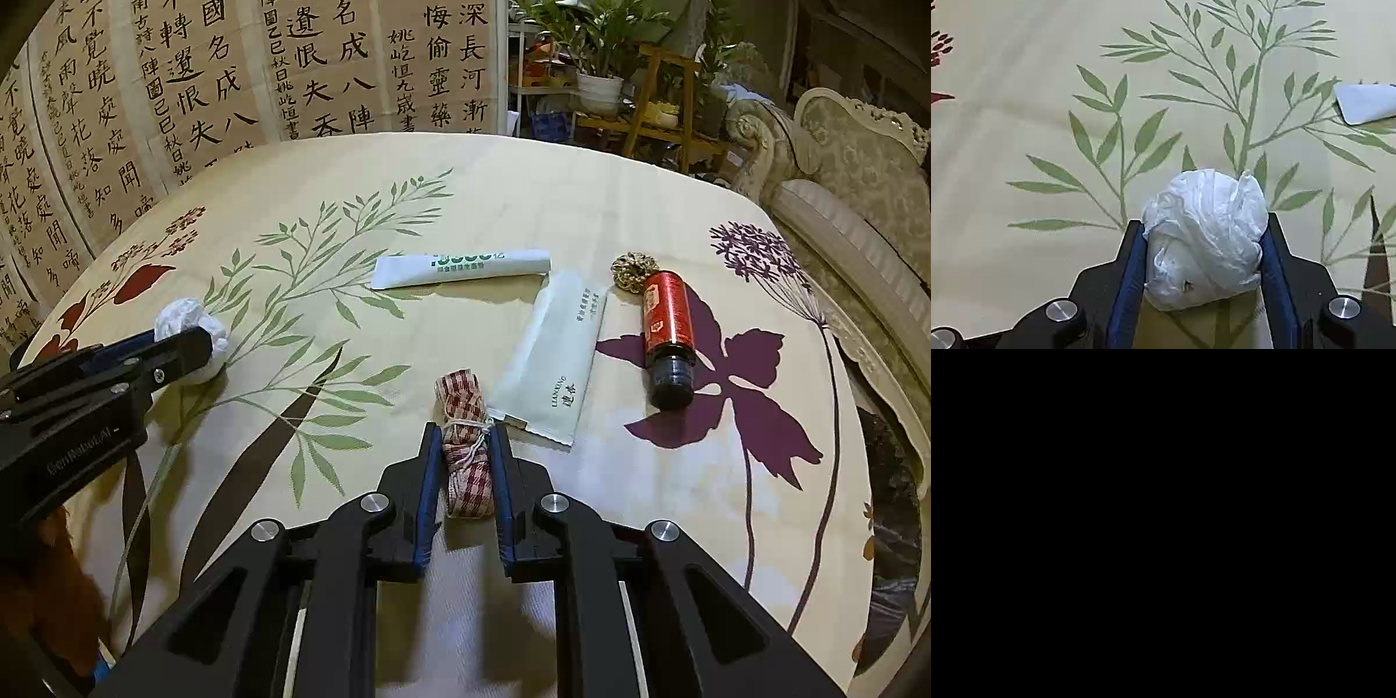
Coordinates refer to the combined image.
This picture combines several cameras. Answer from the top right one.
Q1. Is the width of the crumpled white tissue ball seen at <1205, 247> above 0.5 inches? True or false?
A1. true

Q2. Please determine how far apart the crumpled white tissue ball seen at <1205, 247> and the counter seen at <995, 150> are.
A2. 4.1 inches

